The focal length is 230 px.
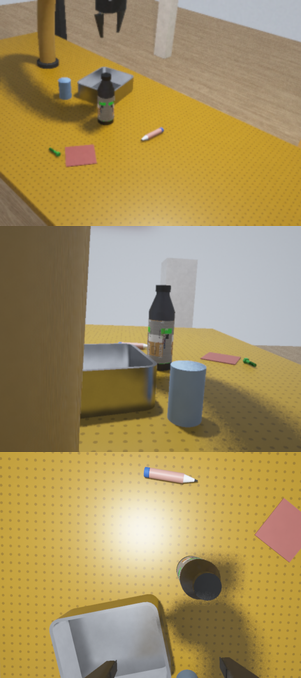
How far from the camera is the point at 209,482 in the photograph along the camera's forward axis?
38.6cm

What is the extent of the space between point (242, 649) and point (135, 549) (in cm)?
26.8

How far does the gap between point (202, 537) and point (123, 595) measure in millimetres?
175

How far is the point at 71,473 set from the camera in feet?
1.319

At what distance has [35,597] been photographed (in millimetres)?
425

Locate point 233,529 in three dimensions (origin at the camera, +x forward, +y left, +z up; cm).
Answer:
(39.0, -14.8, 6.3)

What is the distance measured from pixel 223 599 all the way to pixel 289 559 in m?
0.138

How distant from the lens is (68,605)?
422 mm

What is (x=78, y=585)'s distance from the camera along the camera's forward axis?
0.418m

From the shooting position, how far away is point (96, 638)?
421 mm

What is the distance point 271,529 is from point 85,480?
0.338m

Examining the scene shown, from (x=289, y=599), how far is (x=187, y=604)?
7.31 inches

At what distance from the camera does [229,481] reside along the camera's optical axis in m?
0.383

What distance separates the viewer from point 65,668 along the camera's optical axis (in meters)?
0.382

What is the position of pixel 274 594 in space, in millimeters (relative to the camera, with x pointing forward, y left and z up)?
(394, -226, -54)

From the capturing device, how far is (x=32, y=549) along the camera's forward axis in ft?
1.373

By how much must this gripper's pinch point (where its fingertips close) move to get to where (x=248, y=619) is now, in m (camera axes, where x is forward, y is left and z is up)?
(0.264, -0.168, -0.040)

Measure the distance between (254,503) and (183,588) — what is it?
0.723ft

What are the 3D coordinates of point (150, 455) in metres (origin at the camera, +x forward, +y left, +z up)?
(0.390, -0.001, 0.189)
